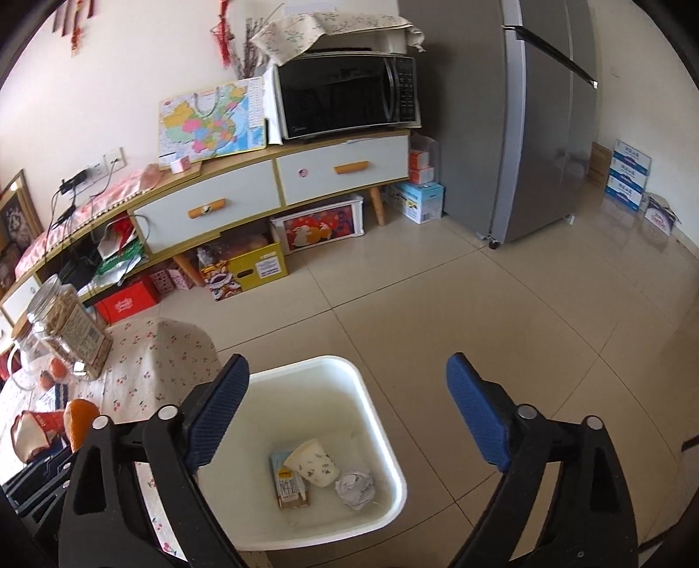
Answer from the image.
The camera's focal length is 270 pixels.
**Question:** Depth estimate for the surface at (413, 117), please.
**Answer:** 769 millimeters

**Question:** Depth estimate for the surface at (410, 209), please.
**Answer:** 1095 millimeters

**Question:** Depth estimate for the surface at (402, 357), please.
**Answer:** 627 millimeters

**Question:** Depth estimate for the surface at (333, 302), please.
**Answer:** 789 millimeters

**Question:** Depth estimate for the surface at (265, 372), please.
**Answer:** 321 millimeters

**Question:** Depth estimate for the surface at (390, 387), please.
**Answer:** 571 millimeters

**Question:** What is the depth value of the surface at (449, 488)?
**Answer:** 381 millimeters

